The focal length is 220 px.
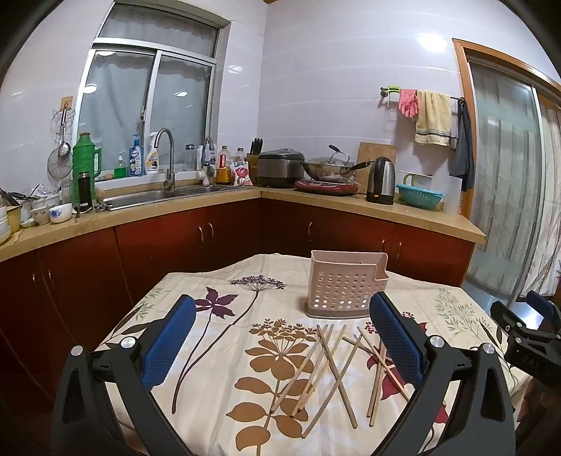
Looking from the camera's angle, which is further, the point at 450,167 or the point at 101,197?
the point at 450,167

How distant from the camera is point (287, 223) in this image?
1.136 metres

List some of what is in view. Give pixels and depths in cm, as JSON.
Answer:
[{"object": "table", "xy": [210, 336], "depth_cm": 39.0}, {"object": "pink perforated utensil holder", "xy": [345, 289], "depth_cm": 44.6}]

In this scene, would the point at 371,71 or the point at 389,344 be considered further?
the point at 371,71

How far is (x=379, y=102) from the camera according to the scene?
3.753ft

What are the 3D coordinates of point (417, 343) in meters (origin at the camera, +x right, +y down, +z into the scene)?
(0.056, 0.044, 0.067)

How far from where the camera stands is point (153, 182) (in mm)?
1163

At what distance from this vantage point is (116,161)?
3.335 feet

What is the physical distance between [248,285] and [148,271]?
453 mm

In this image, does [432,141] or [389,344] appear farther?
[432,141]

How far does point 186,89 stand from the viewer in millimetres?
1290

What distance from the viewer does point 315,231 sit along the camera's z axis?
104.2cm

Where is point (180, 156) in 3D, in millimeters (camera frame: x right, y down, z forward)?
(-769, -602, 1417)

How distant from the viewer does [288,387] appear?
28.8 centimetres

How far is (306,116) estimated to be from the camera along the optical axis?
1494 mm

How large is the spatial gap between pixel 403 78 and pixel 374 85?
8.91 inches

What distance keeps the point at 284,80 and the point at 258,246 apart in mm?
1432

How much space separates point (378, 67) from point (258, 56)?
114.3cm
